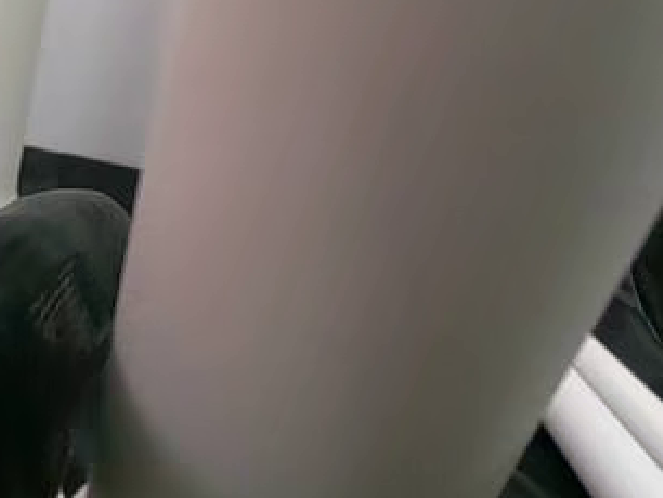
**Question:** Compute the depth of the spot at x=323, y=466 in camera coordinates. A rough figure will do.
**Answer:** 0.07 m

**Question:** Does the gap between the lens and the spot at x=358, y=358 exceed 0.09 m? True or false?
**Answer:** False

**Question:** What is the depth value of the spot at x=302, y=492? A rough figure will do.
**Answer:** 0.07 m

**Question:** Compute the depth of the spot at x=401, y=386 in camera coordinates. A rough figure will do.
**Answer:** 0.07 m

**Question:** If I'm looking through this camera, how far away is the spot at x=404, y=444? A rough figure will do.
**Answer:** 0.07 m

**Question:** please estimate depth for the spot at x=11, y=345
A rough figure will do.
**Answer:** 0.07 m

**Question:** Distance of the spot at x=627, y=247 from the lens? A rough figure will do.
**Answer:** 0.07 m

